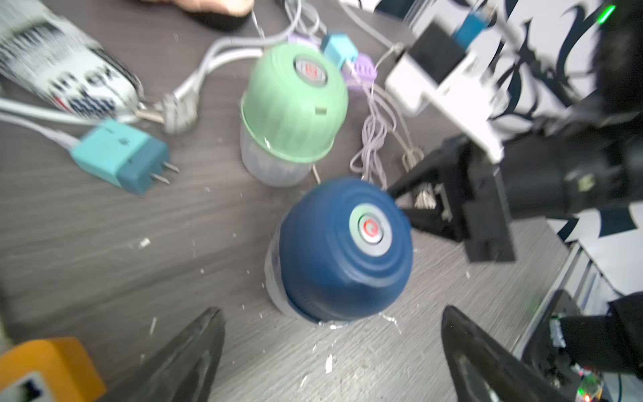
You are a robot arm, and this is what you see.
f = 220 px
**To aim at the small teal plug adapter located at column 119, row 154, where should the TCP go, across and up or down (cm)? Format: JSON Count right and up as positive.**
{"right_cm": -15.6, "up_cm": 3.7}

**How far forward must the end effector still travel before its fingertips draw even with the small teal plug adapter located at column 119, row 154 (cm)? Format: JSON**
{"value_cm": 10.0}

